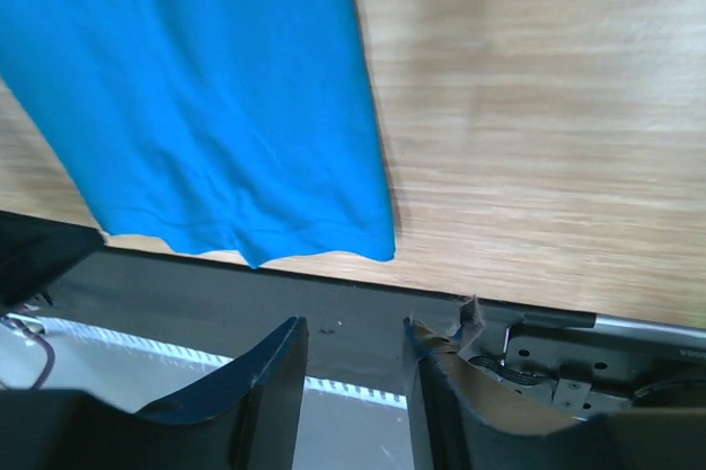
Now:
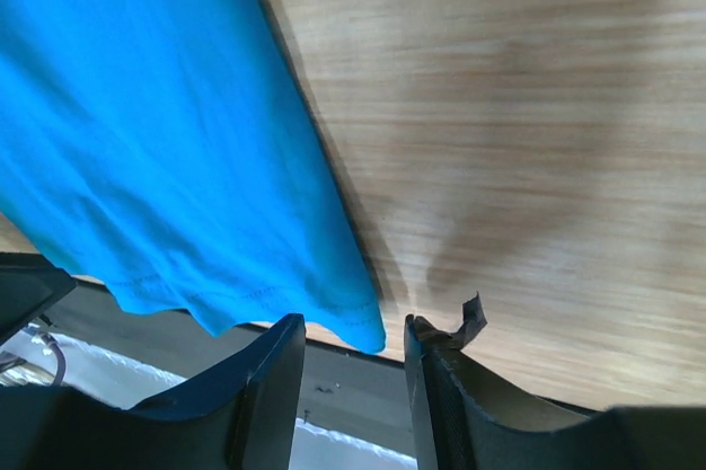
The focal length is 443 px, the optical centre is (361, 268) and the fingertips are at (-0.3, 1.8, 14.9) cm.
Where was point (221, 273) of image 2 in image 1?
[273, 210]
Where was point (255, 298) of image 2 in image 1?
[295, 230]
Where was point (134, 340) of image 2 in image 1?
[144, 310]
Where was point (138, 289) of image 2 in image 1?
[193, 230]
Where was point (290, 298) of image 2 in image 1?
[322, 229]
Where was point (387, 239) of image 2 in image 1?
[402, 172]
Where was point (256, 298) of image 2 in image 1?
[296, 230]
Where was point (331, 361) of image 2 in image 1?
[337, 297]
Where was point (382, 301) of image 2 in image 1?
[395, 225]
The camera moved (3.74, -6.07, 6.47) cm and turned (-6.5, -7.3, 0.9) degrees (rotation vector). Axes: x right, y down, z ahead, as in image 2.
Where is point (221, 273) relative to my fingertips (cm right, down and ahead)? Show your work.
Match in image 1: (273, 210)
Lens distortion: small
Without the rotation = (273, 210) rotated by (6.5, 7.3, -0.9) degrees = (328, 160)
Shift in y = 160 - 273 = -113 px
Pixels from centre = 160 - 268 = -108 px
Depth = (focal length * move down - pixels from centre * move ahead) / shift = (443 * (-6.07) - (-108) * 6.47) / (-113) = (-2689.01 - (-698.76)) / (-113) = -1990.25 / (-113) = 17.6 cm
Right of the camera = (x - centre x) * depth / focal length = (221 - 361) * 17.6 / 443 = -5.6 cm
Down from the camera = (y - centre y) * depth / focal length = (273 - 268) * 17.6 / 443 = 0.2 cm
From the fingertips = (right, down, depth) - fingertips = (-5.6, 0.2, 17.6) - (-0.3, 1.8, 14.9) = (-5.3, -1.6, 2.7) cm
If I closed now, would that point be between the fingertips? no
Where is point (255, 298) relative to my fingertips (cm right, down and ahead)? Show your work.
Match in image 1: (295, 230)
Lens distortion: small
Without the rotation = (295, 230) rotated by (6.5, 7.3, -0.9) degrees = (350, 180)
Shift in y = 180 - 298 = -118 px
Pixels from centre = 180 - 268 = -88 px
Depth = (focal length * move down - pixels from centre * move ahead) / shift = (443 * (-6.07) - (-88) * 6.47) / (-118) = (-2689.01 - (-569.36)) / (-118) = -2119.65 / (-118) = 18.0 cm
Right of the camera = (x - centre x) * depth / focal length = (255 - 361) * 18.0 / 443 = -4.3 cm
Down from the camera = (y - centre y) * depth / focal length = (298 - 268) * 18.0 / 443 = 1.2 cm
From the fingertips = (right, down, depth) - fingertips = (-4.3, 1.2, 18.0) - (-0.3, 1.8, 14.9) = (-4.0, -0.6, 3.1) cm
If I closed now, would that point be between the fingertips? no
